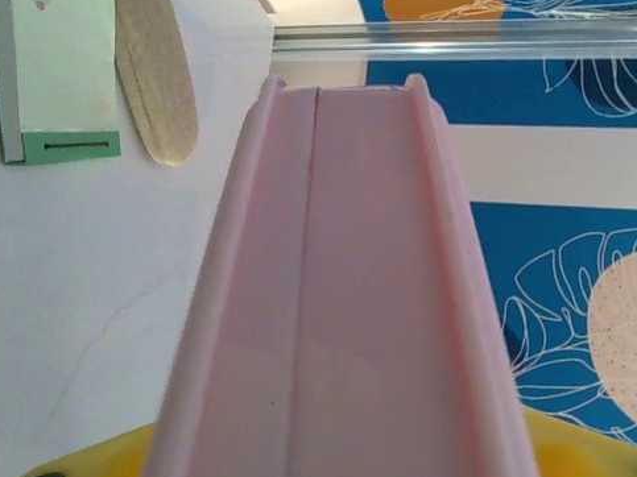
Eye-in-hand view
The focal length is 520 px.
the depth at the case at (x=343, y=328)? A rough figure will do. Answer in a sentence.
Answer: The distance between the lens and the case at (x=343, y=328) is 7 centimeters.
Is the surface at (x=335, y=227) nearer to the point the photo was taken from than the surface at (x=627, y=127)? Yes or no?
Answer: yes
For this photo, is the surface at (x=391, y=211) or the surface at (x=112, y=81) closer to the camera? Answer in a sentence.
Answer: Looking at the surface at (x=391, y=211) and the surface at (x=112, y=81), the camera sits closer to the surface at (x=391, y=211).
What is the distance between the camera and the surface at (x=198, y=84)? A rough figure will do. Answer in a sentence.
Answer: In this image, the depth of the surface at (x=198, y=84) is roughly 54 centimeters.
